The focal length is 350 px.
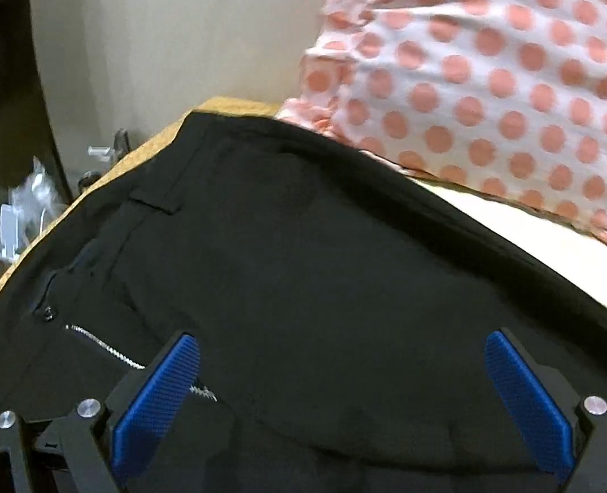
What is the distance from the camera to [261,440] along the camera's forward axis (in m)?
0.147

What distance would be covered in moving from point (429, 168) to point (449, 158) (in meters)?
0.024

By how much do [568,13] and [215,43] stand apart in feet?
1.508

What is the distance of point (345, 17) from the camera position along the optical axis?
32.0cm

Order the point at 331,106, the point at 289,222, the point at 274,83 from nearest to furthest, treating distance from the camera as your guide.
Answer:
the point at 289,222 → the point at 331,106 → the point at 274,83

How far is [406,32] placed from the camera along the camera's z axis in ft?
0.854

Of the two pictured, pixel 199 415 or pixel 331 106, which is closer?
pixel 199 415

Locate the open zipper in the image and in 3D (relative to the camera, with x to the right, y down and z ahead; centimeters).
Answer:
(119, 354), at (-10.8, 6.2, 17.5)

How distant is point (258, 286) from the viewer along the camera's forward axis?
0.686ft

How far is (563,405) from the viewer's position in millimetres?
59

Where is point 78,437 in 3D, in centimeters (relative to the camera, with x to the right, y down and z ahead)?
(-5.2, 4.2, 5.7)

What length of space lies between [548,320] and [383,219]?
14.1 cm

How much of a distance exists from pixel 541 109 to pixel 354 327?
0.845ft

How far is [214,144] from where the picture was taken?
310mm

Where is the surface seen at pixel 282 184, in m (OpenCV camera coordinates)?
(-0.018, -0.050, 0.283)

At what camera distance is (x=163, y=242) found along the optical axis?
0.748 ft

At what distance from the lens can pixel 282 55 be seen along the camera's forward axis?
428mm

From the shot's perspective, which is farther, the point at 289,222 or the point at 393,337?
the point at 289,222
